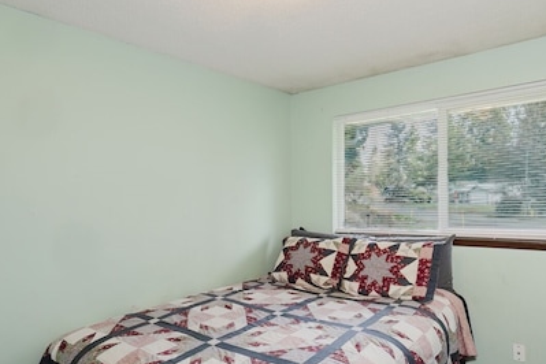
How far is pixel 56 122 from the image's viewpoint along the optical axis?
6.84 feet

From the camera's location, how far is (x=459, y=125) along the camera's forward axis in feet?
8.57

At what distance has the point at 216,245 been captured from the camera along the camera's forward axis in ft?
9.25

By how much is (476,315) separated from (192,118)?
7.83 feet

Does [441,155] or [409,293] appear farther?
[441,155]

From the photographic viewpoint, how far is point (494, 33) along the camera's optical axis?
222 centimetres

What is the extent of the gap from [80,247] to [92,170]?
0.43 metres

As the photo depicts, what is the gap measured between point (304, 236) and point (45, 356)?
178 cm

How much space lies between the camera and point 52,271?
2024 mm

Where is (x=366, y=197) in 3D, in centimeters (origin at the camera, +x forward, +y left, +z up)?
(309, -78, -14)

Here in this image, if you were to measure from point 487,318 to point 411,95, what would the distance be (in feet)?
5.47

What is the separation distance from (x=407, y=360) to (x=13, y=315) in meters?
1.86

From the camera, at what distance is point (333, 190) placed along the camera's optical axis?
3.23m

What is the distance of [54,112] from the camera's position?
208cm

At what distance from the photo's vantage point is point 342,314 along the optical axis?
6.56 ft

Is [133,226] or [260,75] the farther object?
[260,75]

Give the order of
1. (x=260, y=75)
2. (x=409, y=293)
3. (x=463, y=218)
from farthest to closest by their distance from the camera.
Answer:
(x=260, y=75) > (x=463, y=218) > (x=409, y=293)

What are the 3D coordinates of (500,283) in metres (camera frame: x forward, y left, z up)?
(2.34, -1.49, -0.67)

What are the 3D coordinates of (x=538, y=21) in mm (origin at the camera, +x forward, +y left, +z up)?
(2051, -1479, 890)

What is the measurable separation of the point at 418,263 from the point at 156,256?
164 centimetres

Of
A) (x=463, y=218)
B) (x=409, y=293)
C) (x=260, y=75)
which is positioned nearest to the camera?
(x=409, y=293)

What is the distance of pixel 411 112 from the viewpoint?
2.84 m
